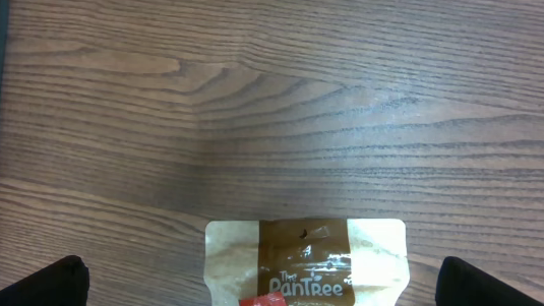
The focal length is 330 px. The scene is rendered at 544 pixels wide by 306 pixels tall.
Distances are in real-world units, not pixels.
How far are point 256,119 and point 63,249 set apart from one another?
203mm

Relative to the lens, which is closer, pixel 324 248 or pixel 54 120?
pixel 324 248

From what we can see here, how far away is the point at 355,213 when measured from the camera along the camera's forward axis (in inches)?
10.22

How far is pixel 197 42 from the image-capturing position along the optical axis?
26.2 centimetres

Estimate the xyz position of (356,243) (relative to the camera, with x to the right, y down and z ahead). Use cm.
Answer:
(6.4, 6.9, 25.2)

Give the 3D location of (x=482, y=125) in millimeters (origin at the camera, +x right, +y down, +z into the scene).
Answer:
(156, -20, 251)

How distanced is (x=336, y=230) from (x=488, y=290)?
7.32 inches

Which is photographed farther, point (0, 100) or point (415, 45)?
point (0, 100)

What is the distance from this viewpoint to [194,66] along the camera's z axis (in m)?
0.26

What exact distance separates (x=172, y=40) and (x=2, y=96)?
159 mm

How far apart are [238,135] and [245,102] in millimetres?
27

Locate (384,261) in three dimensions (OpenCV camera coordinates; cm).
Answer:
(8.4, 8.2, 24.9)

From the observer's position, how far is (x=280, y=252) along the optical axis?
25.1 centimetres

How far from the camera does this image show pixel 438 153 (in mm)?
254

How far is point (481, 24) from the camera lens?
0.25 m

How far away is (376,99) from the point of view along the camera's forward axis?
0.836 feet

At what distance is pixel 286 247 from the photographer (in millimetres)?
252

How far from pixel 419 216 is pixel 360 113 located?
3.58 inches

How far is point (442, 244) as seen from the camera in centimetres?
25.6

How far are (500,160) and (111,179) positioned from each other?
0.31m
